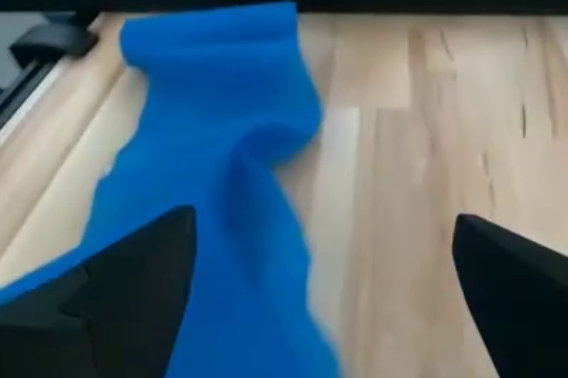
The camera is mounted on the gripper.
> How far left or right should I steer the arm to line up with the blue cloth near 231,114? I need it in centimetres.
3.8 cm left
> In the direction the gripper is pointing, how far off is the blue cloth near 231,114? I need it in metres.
~0.123 m
